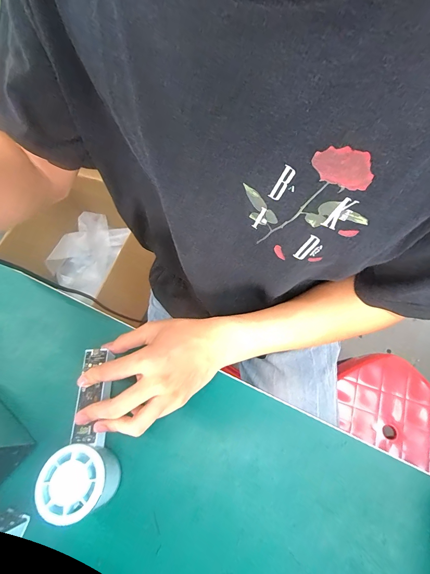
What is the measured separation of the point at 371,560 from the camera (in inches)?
10.74

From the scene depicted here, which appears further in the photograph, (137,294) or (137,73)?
(137,294)

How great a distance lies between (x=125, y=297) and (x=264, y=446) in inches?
23.57

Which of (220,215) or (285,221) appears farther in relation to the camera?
(220,215)

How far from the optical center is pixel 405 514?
288mm

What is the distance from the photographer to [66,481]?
25.6 cm

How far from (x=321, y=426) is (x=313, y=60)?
0.33m

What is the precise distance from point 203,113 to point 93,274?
100.8cm

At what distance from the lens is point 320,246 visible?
24.2cm

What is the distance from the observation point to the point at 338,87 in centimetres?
15.4

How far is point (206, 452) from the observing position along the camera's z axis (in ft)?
1.04

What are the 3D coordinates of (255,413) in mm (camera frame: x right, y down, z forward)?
(45, 141, 329)

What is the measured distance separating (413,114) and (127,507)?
15.28 inches

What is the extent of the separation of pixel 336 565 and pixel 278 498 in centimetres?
7.1

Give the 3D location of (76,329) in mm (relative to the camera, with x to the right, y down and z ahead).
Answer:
(-177, 54, 375)

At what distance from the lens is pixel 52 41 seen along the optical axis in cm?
22.8

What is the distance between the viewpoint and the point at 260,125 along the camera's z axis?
18.4cm

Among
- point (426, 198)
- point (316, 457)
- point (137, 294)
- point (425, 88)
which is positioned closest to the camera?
point (425, 88)

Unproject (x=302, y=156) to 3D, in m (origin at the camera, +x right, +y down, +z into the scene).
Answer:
(0.056, -0.084, 0.189)

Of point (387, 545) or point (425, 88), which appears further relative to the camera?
point (387, 545)

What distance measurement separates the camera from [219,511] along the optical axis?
294 millimetres

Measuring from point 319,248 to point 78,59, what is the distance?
0.813 feet

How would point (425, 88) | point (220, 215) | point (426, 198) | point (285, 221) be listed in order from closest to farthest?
point (425, 88) → point (426, 198) → point (285, 221) → point (220, 215)
